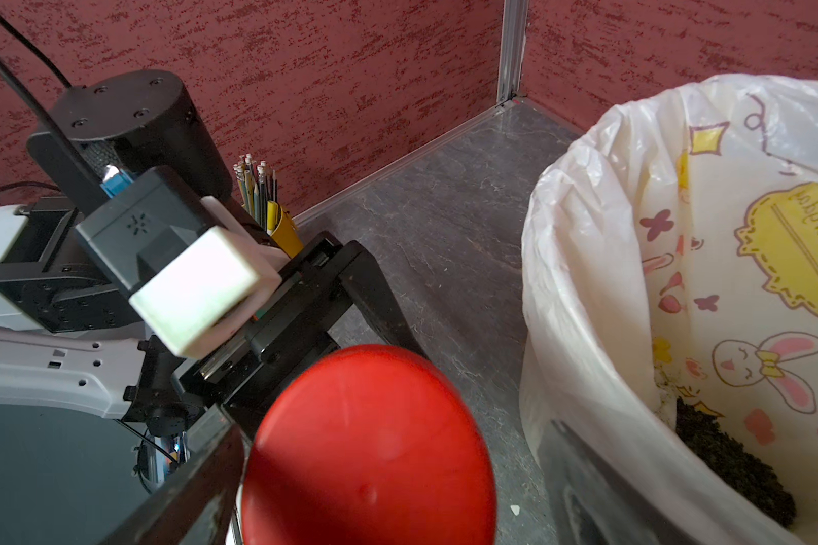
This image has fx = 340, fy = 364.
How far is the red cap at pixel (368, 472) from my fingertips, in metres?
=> 0.016 m in a straight line.
